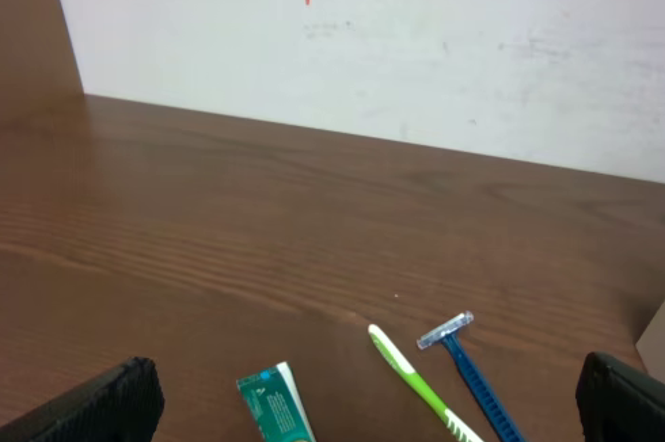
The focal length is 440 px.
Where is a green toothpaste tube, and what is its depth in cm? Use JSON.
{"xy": [269, 391], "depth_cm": 26.4}
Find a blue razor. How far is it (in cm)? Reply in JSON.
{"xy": [462, 361], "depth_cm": 30.0}
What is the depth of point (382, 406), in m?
0.273
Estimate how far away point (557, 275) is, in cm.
39.6
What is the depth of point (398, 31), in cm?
53.8
